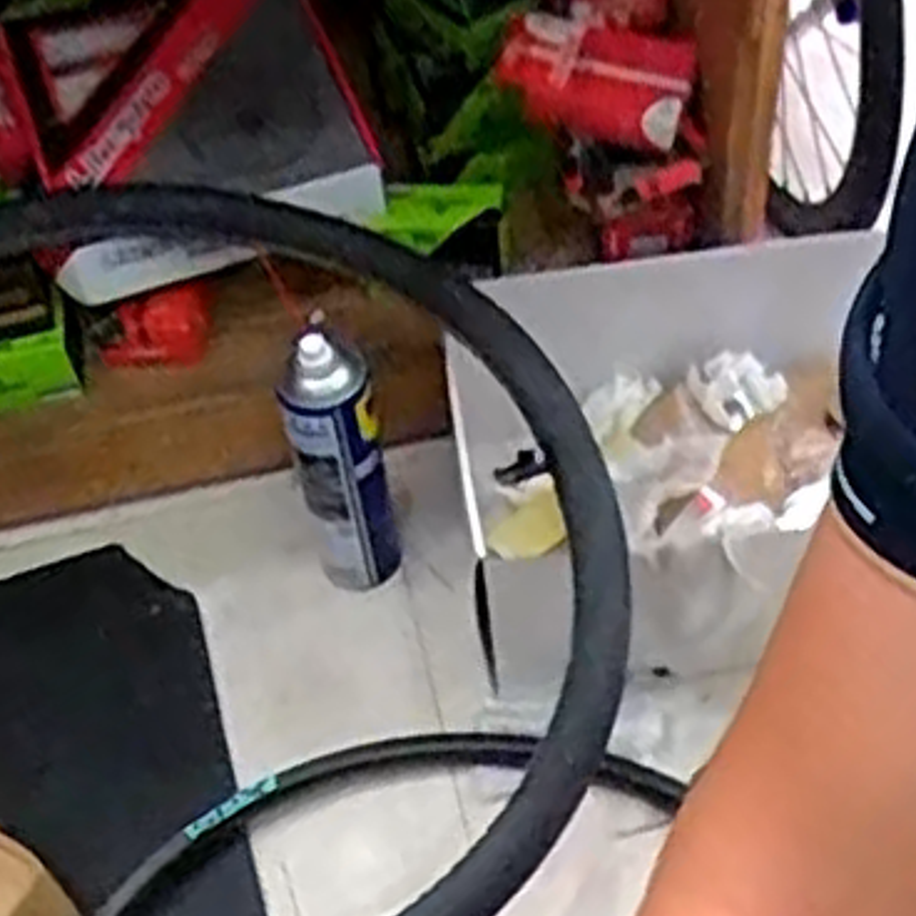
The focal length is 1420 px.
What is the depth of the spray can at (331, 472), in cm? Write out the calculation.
Edges: (311, 321), (362, 592)
Physical span ≈ 20.6 cm
Apparent span = √((362 − 311)² + (592 − 321)²) = 276 px
Depth = focal length × physical span ÷ apparent span = 1420 × 20.6 ÷ 276 = 106.0 cm
